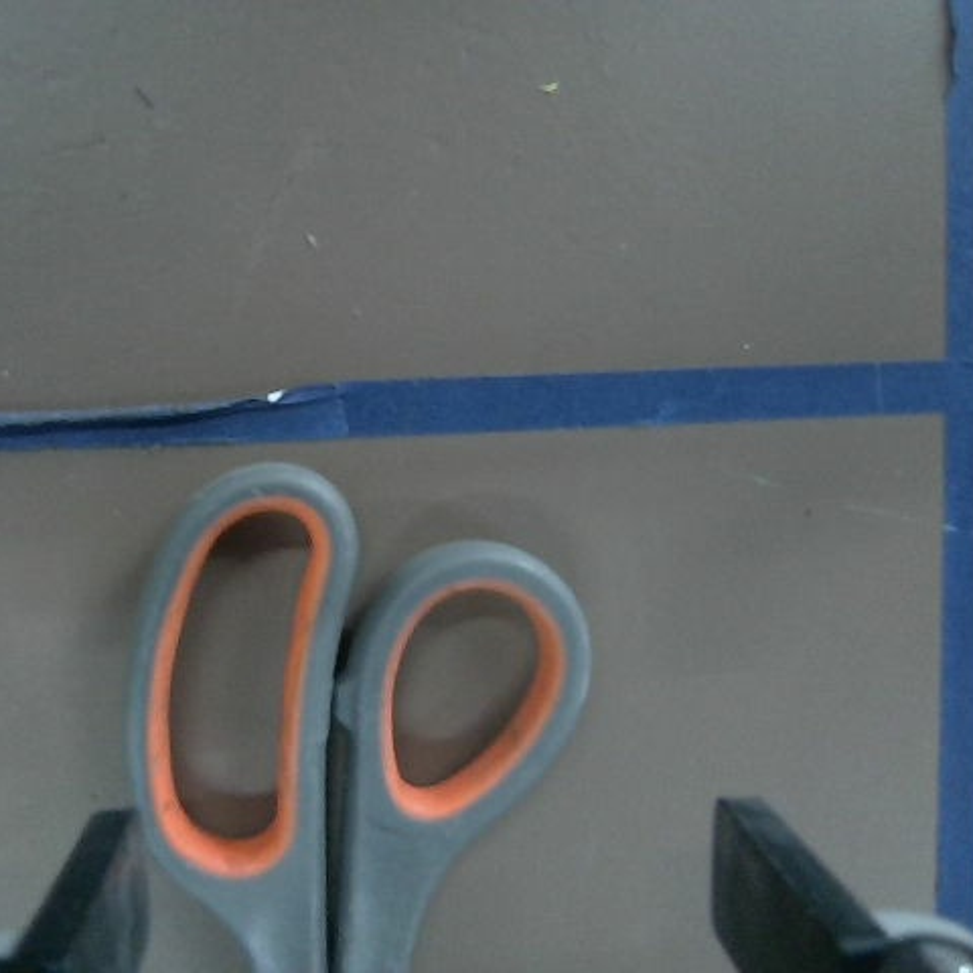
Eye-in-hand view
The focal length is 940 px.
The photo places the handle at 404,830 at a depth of 16.4 cm.
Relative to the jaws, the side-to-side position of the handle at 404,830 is 0.3 cm left.
